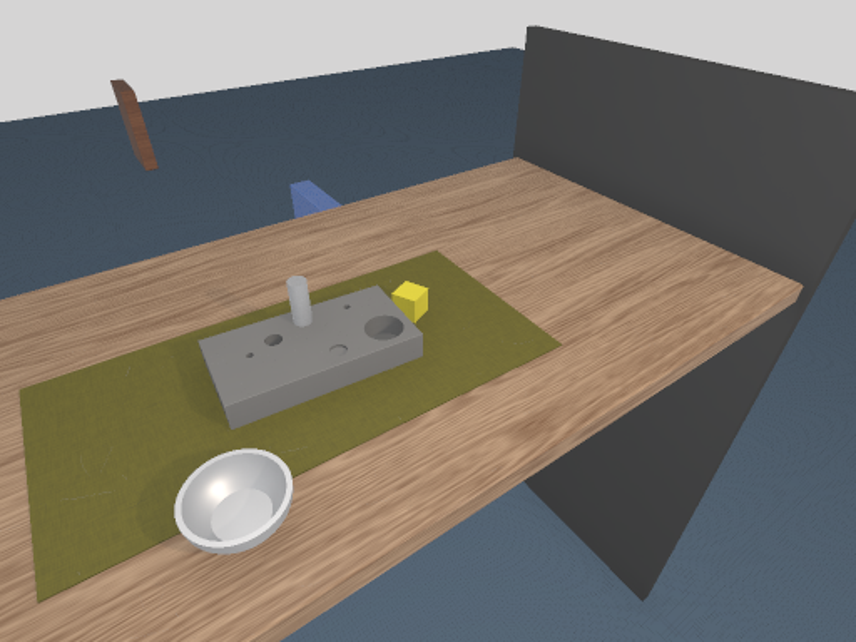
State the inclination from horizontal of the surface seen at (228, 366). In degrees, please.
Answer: approximately 0°
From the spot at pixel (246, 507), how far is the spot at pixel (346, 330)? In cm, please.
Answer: approximately 19.8 centimetres
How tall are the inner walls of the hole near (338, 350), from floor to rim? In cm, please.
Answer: approximately 0.3 centimetres
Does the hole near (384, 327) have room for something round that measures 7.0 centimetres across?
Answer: nope
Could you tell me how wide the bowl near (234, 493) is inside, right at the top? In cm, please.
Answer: approximately 7.5 centimetres
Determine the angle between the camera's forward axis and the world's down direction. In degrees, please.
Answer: approximately 52°
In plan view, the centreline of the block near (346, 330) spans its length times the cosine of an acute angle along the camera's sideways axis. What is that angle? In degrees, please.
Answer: approximately 31°
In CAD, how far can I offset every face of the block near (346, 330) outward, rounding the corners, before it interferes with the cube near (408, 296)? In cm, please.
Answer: approximately 0.6 centimetres
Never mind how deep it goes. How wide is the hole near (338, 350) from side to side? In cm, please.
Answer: approximately 1.8 centimetres
